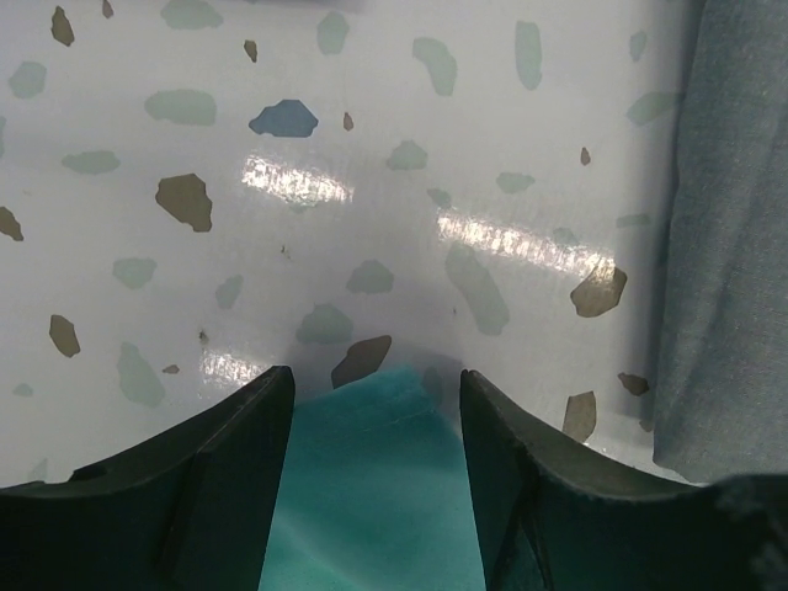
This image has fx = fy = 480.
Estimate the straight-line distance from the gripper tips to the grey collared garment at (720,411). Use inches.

~3.9 inches

